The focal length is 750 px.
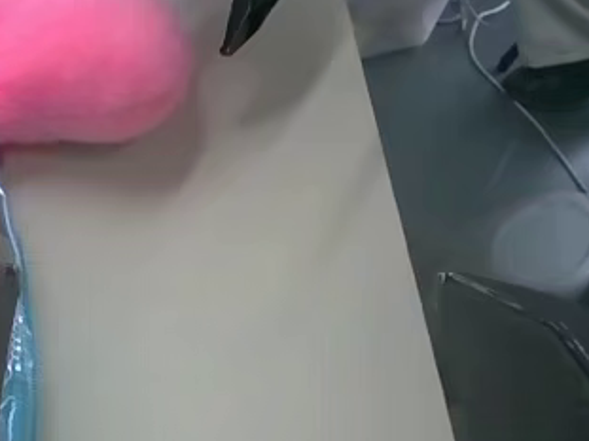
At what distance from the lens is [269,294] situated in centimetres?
25.3

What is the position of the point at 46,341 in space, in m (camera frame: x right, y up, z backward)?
(-0.076, -0.037, -0.222)

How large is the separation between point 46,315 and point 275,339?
73mm

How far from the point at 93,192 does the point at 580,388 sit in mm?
214

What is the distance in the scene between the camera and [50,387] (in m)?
0.213

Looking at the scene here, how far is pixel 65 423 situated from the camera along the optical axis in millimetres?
208

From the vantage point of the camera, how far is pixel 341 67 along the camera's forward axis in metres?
0.331

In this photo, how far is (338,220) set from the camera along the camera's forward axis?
0.279 metres

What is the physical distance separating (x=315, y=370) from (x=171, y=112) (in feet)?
0.344

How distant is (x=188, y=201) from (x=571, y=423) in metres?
0.207

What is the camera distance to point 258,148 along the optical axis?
0.958ft

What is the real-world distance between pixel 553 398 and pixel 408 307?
7.30 inches

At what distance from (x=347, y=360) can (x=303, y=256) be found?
41mm

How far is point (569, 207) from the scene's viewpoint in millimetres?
443

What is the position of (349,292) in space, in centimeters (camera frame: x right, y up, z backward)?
(1.8, -2.5, -26.0)

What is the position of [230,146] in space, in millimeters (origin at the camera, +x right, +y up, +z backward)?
(-25, 28, -290)

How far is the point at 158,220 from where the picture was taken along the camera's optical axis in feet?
0.856

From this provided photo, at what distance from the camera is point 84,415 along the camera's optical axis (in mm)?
211
